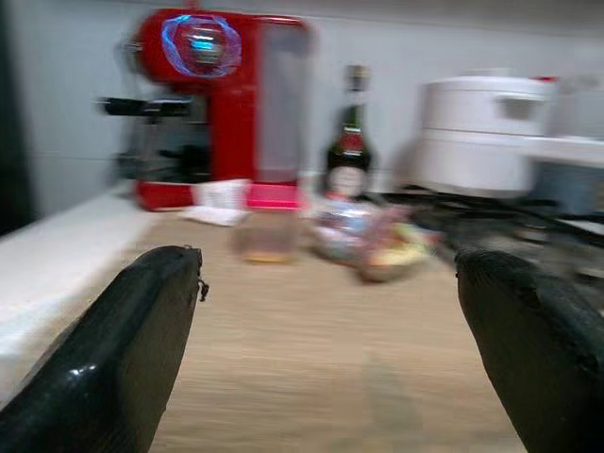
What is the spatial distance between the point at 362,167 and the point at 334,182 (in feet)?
0.18

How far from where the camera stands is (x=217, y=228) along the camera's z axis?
466 millimetres

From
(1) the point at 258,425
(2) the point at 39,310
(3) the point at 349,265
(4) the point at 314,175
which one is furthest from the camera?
(4) the point at 314,175

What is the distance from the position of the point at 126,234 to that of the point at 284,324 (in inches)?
10.09

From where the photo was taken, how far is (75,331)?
61 mm

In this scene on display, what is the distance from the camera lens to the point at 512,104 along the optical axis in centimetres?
50.9

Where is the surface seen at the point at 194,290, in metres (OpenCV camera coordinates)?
(-0.027, 0.017, 0.098)

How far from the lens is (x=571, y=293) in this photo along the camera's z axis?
0.07 meters

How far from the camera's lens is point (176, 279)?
8.1 cm

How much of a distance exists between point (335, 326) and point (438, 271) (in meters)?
0.15

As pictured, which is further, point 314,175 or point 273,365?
point 314,175

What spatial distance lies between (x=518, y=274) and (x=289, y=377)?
17.9 centimetres

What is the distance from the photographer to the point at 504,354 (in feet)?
0.26

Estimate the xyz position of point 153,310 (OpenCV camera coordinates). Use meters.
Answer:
(-0.027, 0.016, 0.069)

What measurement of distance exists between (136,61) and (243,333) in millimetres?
459

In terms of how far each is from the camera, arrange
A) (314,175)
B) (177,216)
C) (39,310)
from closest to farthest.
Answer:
(39,310), (177,216), (314,175)

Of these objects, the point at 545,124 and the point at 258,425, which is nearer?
the point at 258,425

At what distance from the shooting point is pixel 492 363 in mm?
85

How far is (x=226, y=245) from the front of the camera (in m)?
0.41

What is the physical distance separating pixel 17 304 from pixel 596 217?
32.18 inches

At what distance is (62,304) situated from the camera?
0.27 m

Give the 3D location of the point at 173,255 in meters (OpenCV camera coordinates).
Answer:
(-0.029, 0.007, 0.086)

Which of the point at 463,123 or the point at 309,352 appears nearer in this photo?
the point at 309,352
